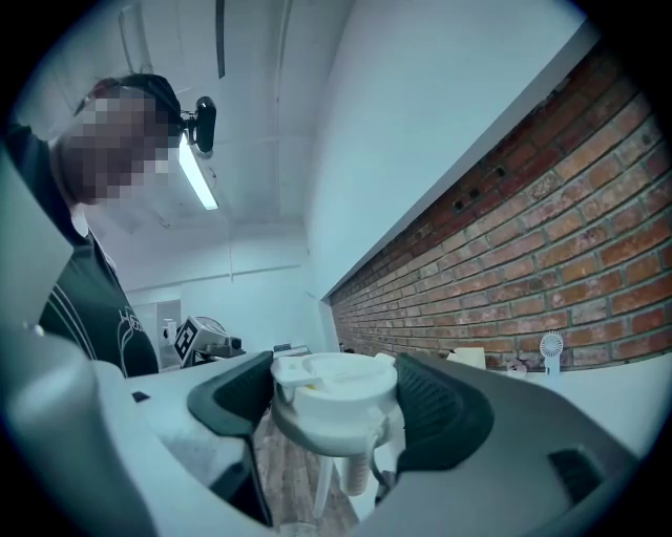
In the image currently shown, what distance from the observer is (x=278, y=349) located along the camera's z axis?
2.09m

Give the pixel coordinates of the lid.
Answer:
[334, 390]

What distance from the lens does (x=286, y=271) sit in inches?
102.29

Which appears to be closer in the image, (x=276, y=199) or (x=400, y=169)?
(x=400, y=169)

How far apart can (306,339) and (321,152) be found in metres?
2.48

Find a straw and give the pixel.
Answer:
(322, 484)

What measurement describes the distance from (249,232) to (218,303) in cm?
133.9

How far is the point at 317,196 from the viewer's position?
5.831 feet

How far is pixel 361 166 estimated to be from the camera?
2.661ft

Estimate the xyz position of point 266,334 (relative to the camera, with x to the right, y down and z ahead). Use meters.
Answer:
(-1.058, 0.917, 2.196)

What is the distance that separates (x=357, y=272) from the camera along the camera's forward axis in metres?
1.41

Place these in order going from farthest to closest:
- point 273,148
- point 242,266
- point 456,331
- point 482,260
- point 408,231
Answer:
1. point 242,266
2. point 273,148
3. point 408,231
4. point 456,331
5. point 482,260

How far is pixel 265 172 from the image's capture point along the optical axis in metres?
1.86

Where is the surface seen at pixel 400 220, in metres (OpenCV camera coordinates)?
(0.278, -0.228, 0.636)

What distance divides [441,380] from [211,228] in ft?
11.27

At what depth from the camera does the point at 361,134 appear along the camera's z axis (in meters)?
0.74

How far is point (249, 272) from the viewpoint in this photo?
241.9 cm

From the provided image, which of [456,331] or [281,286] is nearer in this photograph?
[456,331]

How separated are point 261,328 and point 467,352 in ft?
8.05
